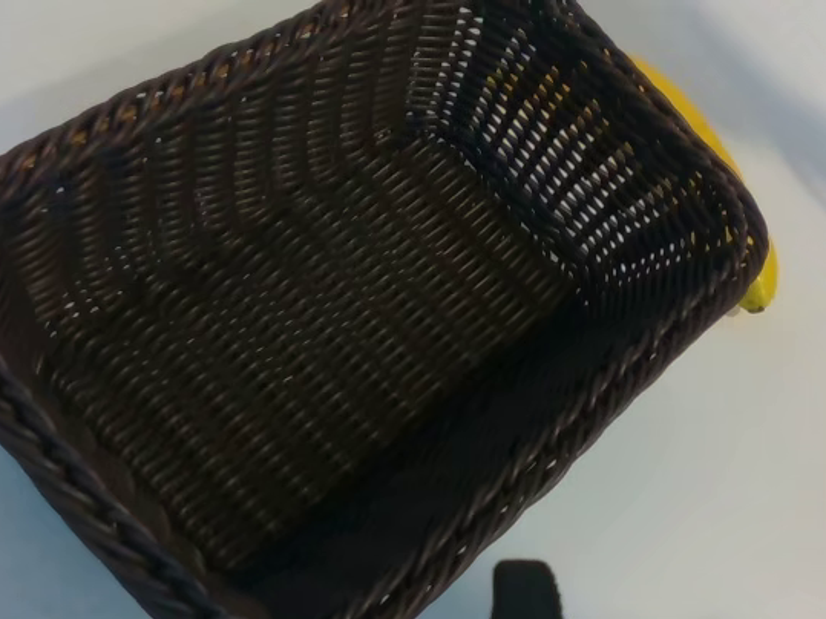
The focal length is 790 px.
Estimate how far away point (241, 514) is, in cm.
22.6
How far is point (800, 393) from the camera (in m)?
0.312
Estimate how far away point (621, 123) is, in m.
0.254
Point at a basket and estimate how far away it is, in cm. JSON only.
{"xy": [5, 391], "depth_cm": 17.1}
